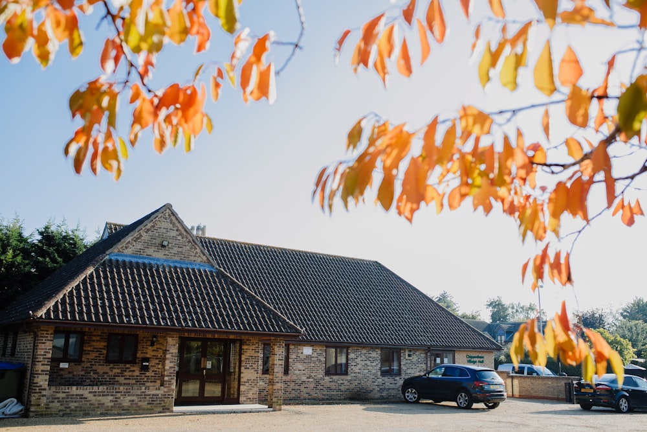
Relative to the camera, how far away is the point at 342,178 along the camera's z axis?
2.61m

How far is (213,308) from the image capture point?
62.4ft

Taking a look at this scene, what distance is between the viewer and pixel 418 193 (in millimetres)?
2145

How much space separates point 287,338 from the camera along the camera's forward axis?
20125 mm

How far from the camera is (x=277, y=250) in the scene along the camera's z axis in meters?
29.4

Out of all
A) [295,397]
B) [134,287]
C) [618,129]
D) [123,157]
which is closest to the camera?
[618,129]

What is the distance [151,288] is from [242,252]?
9.37 meters

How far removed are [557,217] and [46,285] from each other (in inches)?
870

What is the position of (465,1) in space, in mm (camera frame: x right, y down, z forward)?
(542, -817, 2189)

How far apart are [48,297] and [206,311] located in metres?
4.73

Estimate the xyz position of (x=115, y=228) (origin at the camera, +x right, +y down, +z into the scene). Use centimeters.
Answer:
(-918, 54, 2533)

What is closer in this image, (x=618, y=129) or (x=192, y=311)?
(x=618, y=129)

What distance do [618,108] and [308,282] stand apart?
26272mm

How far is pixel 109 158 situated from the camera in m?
3.21

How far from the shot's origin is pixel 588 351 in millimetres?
2885

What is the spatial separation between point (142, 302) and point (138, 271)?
175 centimetres

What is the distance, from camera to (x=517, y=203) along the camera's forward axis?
389cm

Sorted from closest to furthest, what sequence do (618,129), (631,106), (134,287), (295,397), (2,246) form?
(631,106) < (618,129) < (134,287) < (295,397) < (2,246)

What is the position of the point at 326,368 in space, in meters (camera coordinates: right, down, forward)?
(0.12, 6.47, 24.33)

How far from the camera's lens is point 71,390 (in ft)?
52.5

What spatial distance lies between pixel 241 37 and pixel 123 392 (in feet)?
52.5

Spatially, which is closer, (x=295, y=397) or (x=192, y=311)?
(x=192, y=311)

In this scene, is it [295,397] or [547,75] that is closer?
[547,75]
